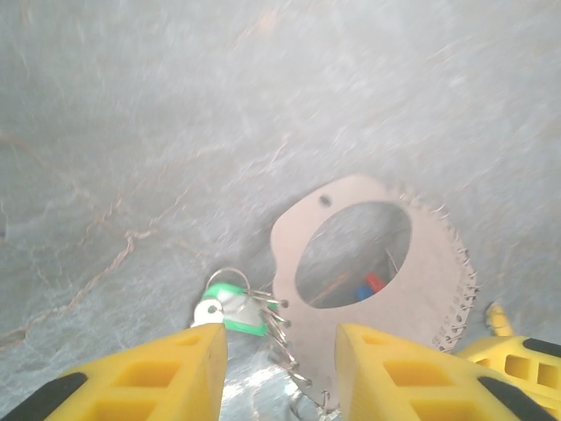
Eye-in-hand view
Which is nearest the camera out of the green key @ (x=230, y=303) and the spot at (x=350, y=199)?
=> the green key @ (x=230, y=303)
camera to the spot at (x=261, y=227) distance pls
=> 7.8 inches
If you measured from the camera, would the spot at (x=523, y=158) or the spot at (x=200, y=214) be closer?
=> the spot at (x=200, y=214)
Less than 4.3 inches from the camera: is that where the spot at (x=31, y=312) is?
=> no
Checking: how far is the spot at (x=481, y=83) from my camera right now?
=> 13.6 inches
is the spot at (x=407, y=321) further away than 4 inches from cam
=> yes
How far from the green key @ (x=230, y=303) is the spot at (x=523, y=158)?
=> 14.8 inches
